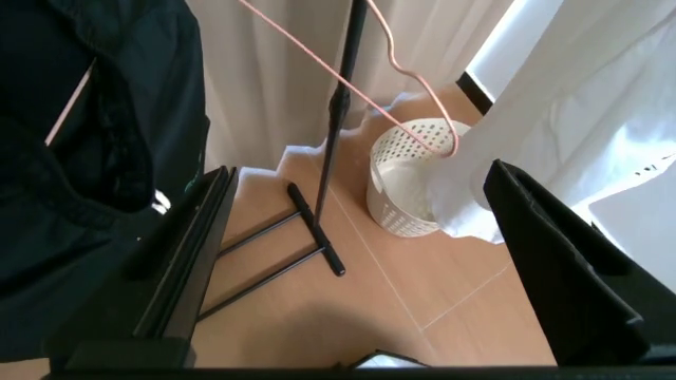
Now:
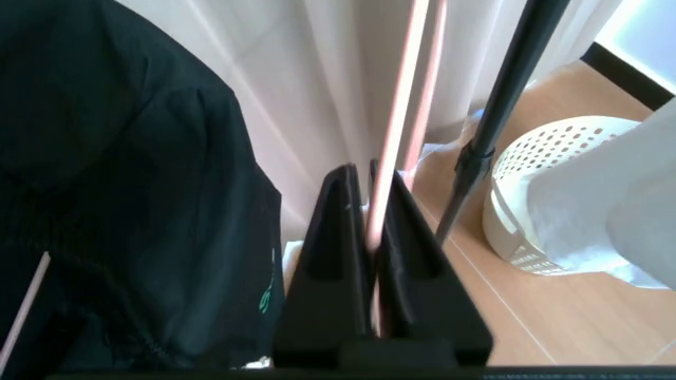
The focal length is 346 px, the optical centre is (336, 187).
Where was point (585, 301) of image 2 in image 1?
[430, 259]
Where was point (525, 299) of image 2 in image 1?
[389, 255]
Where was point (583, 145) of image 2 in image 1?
[441, 141]
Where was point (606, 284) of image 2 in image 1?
[445, 248]
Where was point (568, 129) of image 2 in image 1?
[432, 127]
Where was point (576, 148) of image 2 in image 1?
[437, 143]
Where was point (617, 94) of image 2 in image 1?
[474, 113]
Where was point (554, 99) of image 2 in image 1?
[432, 108]
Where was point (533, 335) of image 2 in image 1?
[390, 281]
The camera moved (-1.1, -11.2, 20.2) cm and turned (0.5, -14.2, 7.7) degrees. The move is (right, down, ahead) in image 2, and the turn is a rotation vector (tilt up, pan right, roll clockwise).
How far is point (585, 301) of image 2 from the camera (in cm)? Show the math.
Match in image 1: (430, 259)
Lens distortion: small
Corrected for the turn = (430, 259) rotated by (-0.5, 14.2, -7.7) degrees = (542, 249)
Shift in y = 249 - 301 = -52 px
Pixels from centre = 249 - 187 = 62 px
Depth = (focal length * move down - pixels from centre * move ahead) / shift = (346 * (-11.2) - 62 * 20.2) / (-52) = (-3875.2 - 1252.4) / (-52) = -5127.6 / (-52) = 98.6 cm
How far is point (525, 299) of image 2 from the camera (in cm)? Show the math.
Match in image 1: (389, 255)
Lens distortion: small
Corrected for the turn = (389, 255) rotated by (-0.5, 14.2, -7.7) degrees = (492, 249)
Shift in y = 249 - 299 = -50 px
Pixels from centre = 249 - 187 = 62 px
Depth = (focal length * move down - pixels from centre * move ahead) / shift = (346 * (-11.2) - 62 * 20.2) / (-50) = (-3875.2 - 1252.4) / (-50) = -5127.6 / (-50) = 102.6 cm
